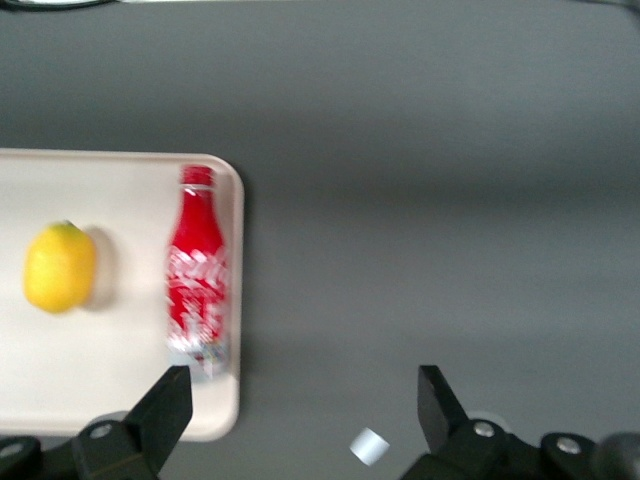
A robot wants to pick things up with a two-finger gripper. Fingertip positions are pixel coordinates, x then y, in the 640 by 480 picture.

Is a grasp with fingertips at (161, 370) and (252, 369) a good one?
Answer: No

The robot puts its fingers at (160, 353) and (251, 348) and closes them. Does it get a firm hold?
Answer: No

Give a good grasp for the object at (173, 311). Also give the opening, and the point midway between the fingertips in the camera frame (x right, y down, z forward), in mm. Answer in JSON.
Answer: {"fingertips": [[156, 280], [248, 277]], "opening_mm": 86, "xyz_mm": [-113, 35, 356]}

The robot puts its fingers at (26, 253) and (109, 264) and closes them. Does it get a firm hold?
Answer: Yes

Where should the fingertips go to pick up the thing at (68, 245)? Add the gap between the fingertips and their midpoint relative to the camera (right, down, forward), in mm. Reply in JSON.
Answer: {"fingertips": [[56, 216], [59, 316]], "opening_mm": 90, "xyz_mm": [-241, 24, 345]}

